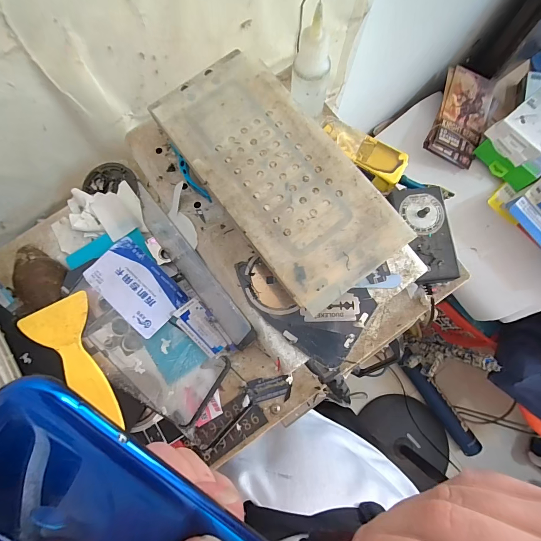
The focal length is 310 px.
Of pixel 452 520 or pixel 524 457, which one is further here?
pixel 524 457

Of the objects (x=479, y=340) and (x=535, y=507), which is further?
(x=479, y=340)

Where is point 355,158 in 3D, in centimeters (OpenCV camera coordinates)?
(8.4, -11.1, 30.5)

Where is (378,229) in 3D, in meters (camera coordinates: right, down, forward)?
(0.065, -0.025, 0.185)

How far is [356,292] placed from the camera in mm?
229

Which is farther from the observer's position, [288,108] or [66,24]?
[66,24]

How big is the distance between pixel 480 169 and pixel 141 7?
30.53 inches

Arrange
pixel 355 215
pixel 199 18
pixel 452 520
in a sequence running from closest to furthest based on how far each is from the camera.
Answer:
pixel 452 520, pixel 355 215, pixel 199 18

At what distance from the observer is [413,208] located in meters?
0.29

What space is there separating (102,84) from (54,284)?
0.671 ft

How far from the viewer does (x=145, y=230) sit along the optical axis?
314 millimetres

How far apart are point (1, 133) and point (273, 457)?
42.7 centimetres

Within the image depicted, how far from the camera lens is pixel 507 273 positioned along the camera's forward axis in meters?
0.74

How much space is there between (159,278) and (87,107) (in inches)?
7.75

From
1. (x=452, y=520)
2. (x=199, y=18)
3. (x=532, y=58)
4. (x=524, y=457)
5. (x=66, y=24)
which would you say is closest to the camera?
(x=452, y=520)

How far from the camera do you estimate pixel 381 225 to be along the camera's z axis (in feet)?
0.61

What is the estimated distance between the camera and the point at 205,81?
207mm

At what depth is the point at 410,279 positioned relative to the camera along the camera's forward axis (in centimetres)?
23.2

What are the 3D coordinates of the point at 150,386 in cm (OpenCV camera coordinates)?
(-10.8, 10.4, 27.8)

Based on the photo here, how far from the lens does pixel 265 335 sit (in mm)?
228

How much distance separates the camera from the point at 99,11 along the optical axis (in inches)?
10.32

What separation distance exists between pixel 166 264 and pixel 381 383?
1.18 m

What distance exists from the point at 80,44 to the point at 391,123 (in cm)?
76.7
